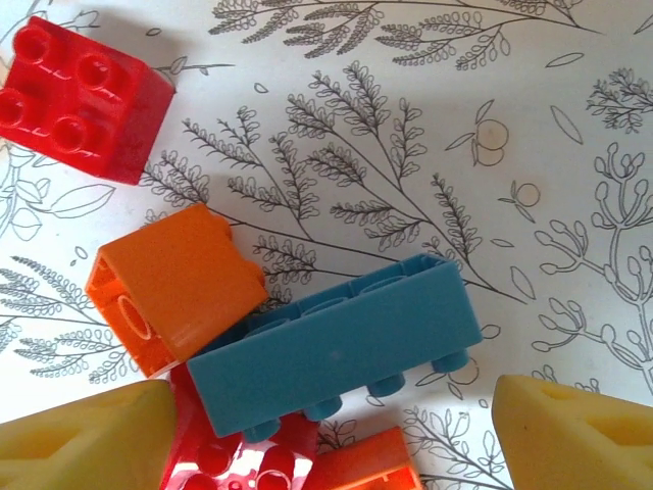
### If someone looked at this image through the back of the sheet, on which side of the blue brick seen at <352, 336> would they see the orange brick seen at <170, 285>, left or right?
Right.

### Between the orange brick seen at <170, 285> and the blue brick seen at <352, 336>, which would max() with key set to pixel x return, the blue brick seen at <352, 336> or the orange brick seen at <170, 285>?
The blue brick.

